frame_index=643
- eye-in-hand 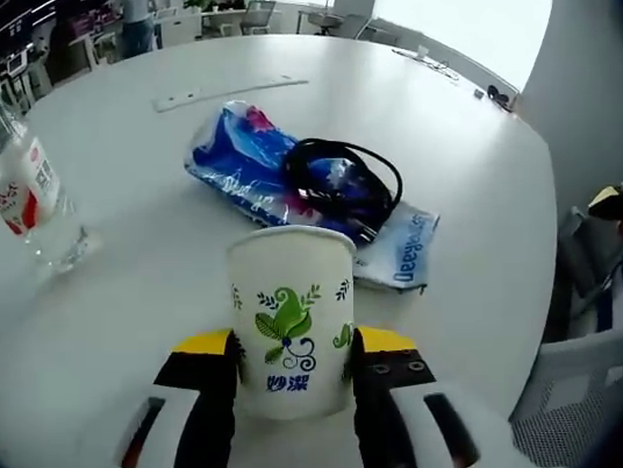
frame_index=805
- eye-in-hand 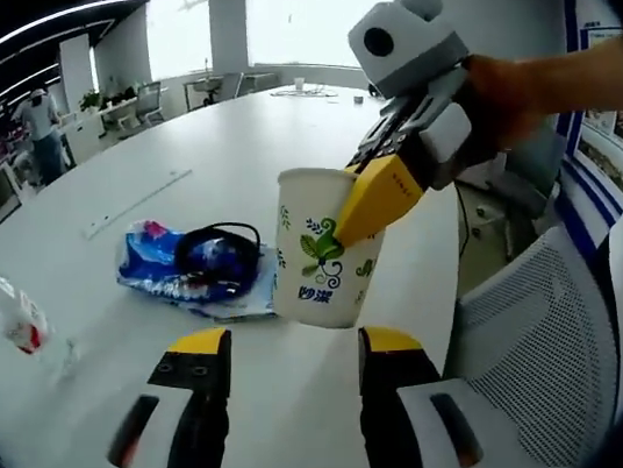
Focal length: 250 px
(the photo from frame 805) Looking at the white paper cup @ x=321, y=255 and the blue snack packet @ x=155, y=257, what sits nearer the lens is the white paper cup.
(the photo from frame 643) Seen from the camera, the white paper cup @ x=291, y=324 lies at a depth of 3.4 inches.
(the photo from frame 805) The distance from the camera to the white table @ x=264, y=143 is 24.9 inches.
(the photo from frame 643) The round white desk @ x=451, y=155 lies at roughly 13.6 inches from the camera.
